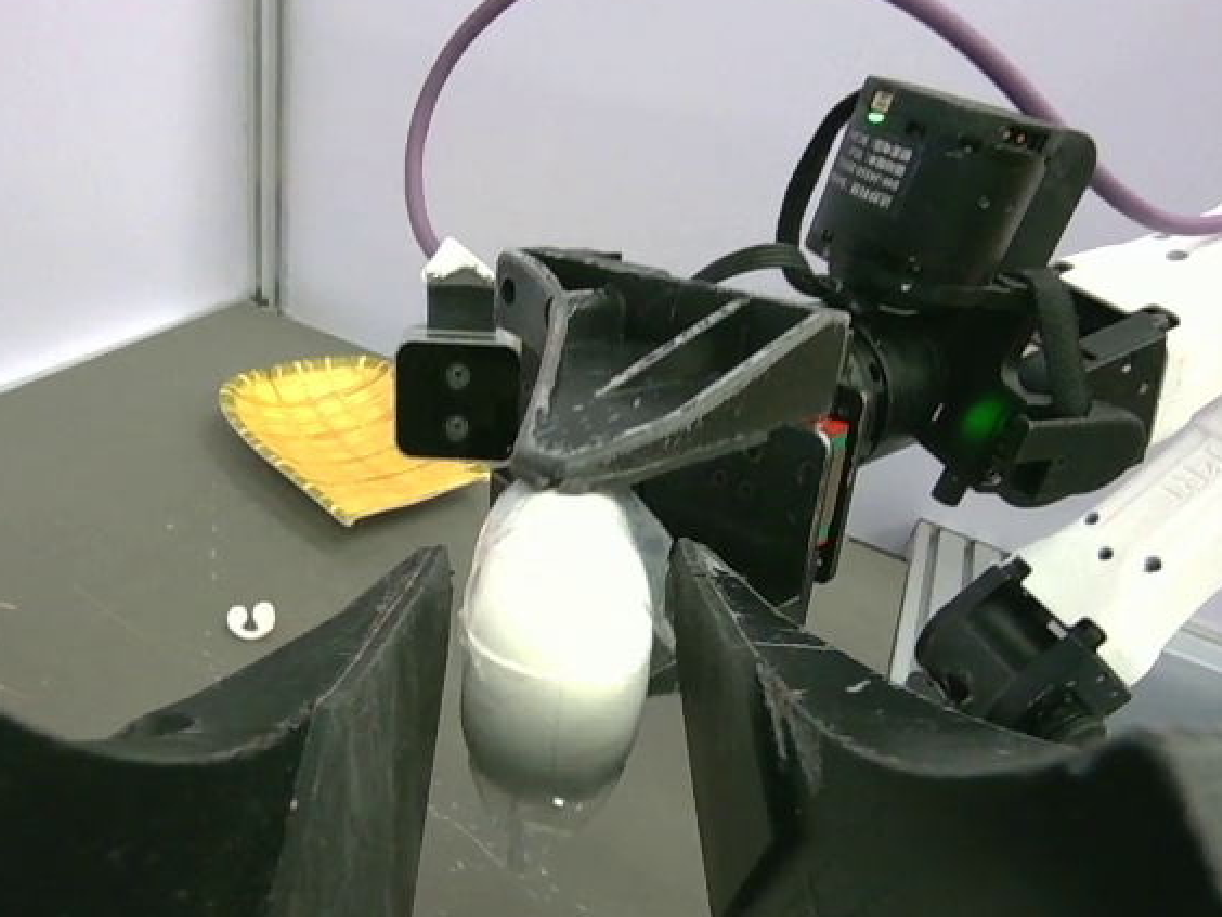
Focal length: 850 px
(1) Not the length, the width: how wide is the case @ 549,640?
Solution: 0.024 metres
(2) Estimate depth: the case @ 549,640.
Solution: 0.106 metres
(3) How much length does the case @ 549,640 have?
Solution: 0.047 metres
